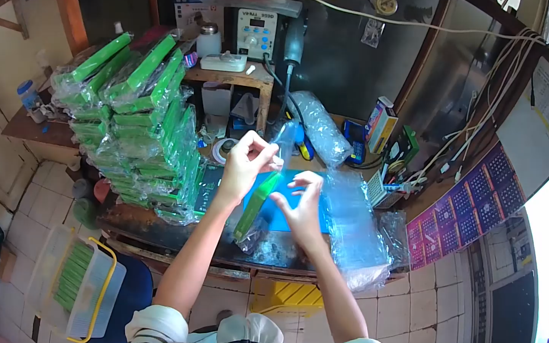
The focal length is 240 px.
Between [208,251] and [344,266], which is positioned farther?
[344,266]

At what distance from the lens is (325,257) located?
0.367m

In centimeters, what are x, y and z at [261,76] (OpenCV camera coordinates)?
(-2.5, -19.9, 46.5)

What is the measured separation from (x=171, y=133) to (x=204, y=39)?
0.748 ft

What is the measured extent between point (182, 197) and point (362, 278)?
514mm

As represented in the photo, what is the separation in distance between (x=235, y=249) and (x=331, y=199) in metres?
0.307

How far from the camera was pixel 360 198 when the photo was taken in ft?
2.261

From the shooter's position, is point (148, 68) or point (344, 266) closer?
point (148, 68)

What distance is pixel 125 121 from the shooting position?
349 millimetres

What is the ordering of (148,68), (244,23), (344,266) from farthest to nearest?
(344,266) > (244,23) > (148,68)

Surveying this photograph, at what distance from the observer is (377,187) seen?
635mm

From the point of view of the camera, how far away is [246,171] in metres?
0.341

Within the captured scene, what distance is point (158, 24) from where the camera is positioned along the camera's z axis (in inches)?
22.35

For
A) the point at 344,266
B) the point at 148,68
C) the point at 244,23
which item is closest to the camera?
the point at 148,68

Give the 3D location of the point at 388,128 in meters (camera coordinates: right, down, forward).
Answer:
(0.386, -0.136, 0.710)

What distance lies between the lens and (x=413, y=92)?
673mm

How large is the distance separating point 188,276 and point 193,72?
0.400m

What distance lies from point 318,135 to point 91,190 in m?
1.351

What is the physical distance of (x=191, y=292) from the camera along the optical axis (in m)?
0.310

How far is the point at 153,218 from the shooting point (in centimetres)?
55.2

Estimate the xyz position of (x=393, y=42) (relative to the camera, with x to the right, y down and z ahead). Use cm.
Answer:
(42.0, -42.8, 63.5)

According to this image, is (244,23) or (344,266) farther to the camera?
(344,266)

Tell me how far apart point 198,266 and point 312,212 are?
0.664ft
